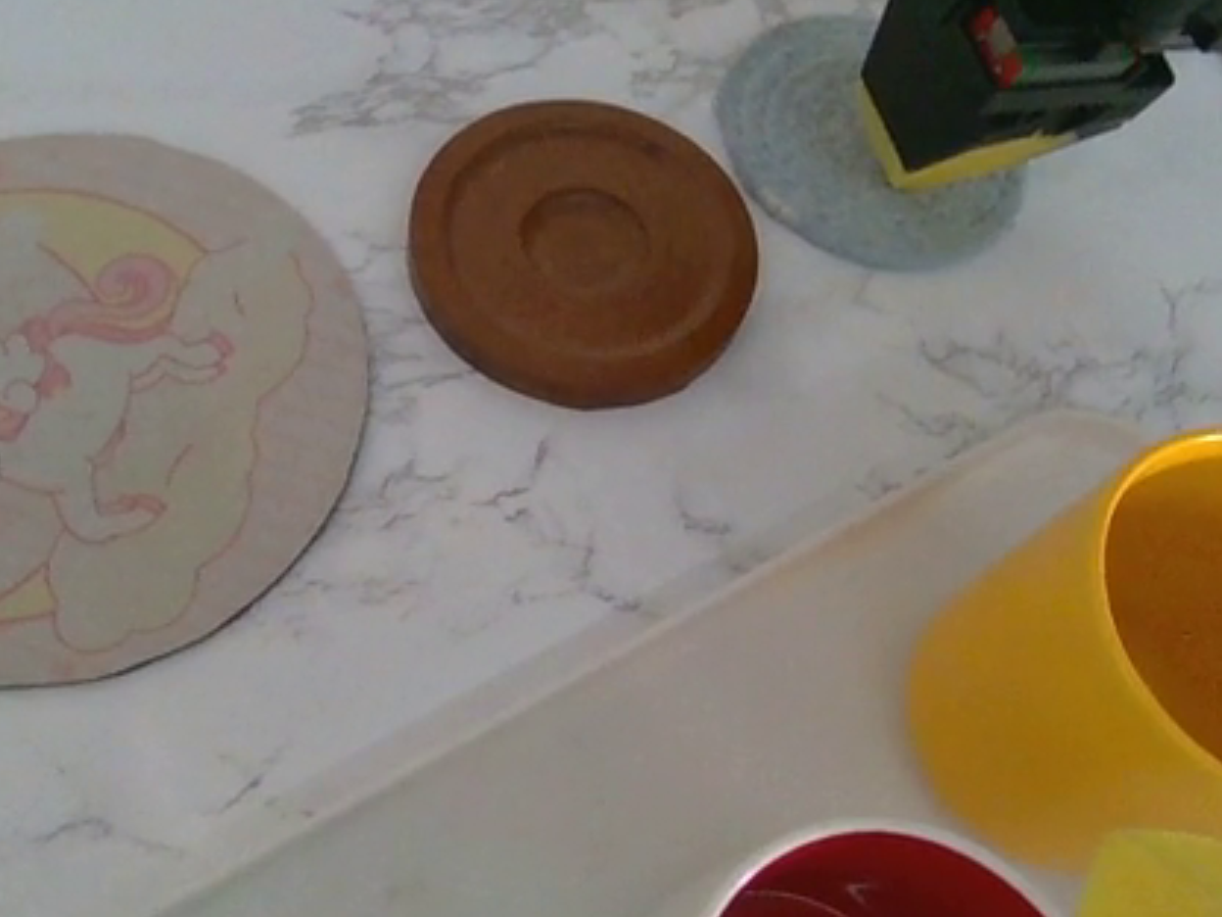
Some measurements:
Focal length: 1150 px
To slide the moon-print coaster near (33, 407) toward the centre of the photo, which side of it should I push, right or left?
Left
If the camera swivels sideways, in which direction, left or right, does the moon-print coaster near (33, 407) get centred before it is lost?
Left
